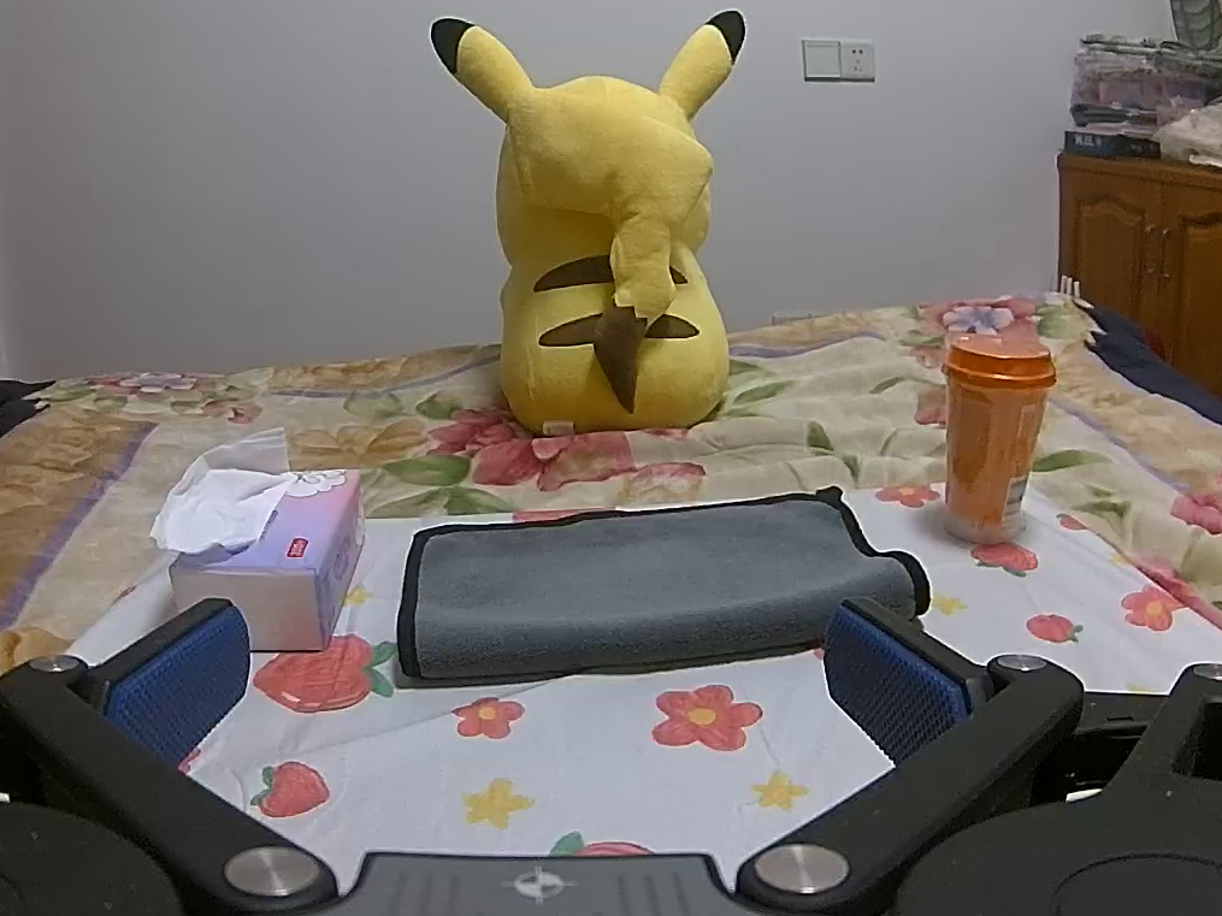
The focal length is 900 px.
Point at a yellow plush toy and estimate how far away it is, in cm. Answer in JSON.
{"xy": [608, 242], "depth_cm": 85.6}
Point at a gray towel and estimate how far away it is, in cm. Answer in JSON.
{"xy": [644, 573], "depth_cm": 54.8}
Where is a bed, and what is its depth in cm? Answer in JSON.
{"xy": [1138, 651], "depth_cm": 41.8}
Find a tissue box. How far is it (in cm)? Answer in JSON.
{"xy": [283, 555], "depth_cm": 48.9}
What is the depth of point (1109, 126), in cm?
166.5
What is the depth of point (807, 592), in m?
0.484
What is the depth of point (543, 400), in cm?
87.8
